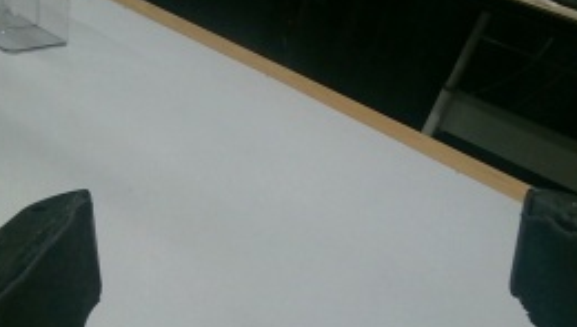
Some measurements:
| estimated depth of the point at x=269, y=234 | 27 centimeters |
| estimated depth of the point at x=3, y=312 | 6 centimeters |
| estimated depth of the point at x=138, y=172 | 29 centimeters |
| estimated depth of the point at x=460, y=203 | 37 centimeters |
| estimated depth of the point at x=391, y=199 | 35 centimeters |
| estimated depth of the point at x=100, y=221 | 24 centimeters |
